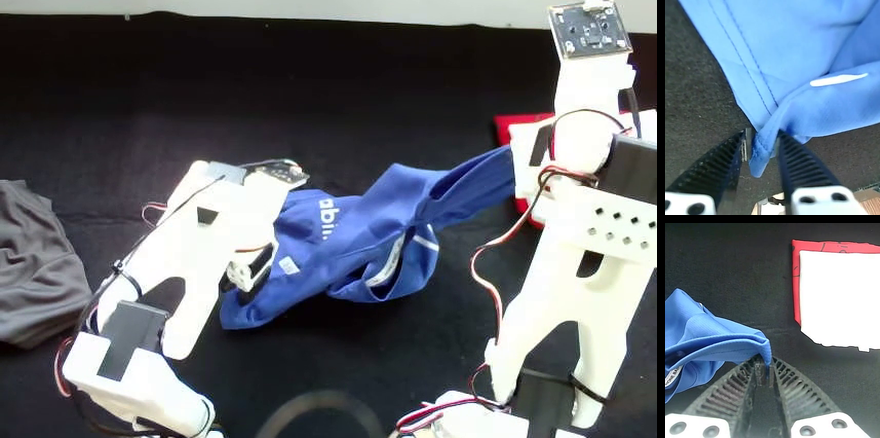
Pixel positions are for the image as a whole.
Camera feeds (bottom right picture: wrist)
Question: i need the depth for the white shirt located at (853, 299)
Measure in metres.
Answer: 0.296 metres.

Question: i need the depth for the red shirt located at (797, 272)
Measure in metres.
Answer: 0.313 metres.

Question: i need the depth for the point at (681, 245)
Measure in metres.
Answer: 0.305 metres.

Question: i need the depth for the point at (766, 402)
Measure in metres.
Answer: 0.310 metres.

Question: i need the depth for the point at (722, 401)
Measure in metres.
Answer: 0.091 metres.

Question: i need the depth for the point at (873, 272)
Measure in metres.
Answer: 0.300 metres.

